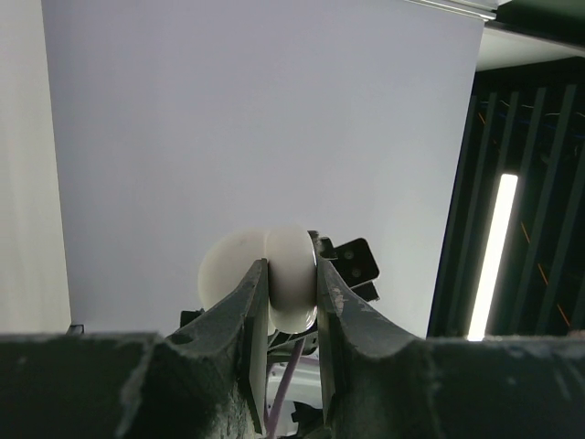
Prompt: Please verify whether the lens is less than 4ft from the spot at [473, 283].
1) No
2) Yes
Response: 1) No

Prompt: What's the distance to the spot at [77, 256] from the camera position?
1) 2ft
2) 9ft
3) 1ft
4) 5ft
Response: 1) 2ft

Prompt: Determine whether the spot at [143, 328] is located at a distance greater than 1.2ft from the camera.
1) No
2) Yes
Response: 2) Yes

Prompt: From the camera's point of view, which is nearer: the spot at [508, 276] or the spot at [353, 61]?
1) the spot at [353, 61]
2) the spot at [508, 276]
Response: 1) the spot at [353, 61]

